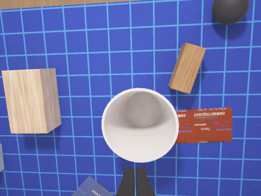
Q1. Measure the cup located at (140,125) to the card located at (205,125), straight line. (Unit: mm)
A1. Around 99 millimetres, point to point.

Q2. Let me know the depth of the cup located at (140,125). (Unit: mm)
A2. The camera is 316 millimetres from the cup located at (140,125).

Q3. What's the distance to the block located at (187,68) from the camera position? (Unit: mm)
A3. The camera is 259 millimetres from the block located at (187,68).

